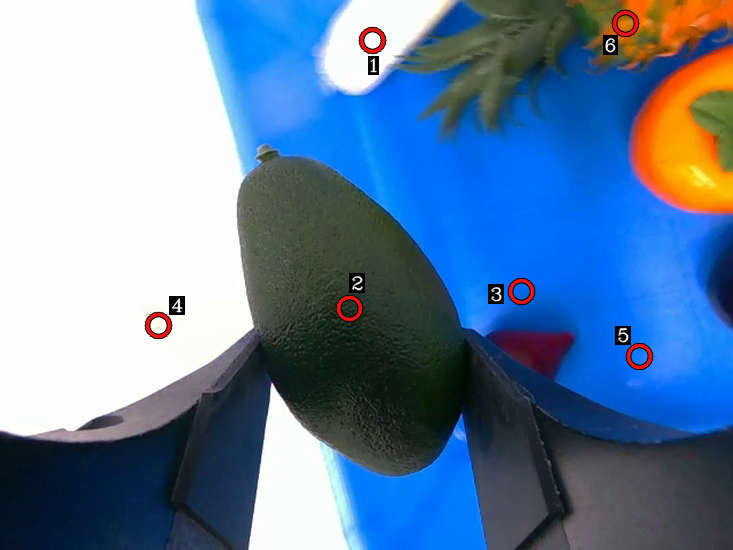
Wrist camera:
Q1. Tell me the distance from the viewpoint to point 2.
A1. about 4.4 inches

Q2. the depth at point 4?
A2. about 18.5 inches

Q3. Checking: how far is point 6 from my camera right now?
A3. about 8.0 inches

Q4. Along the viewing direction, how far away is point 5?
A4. about 11.2 inches

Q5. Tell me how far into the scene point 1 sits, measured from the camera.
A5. about 11.0 inches

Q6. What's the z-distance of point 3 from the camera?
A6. about 12.2 inches

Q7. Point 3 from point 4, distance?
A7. about 14.5 inches

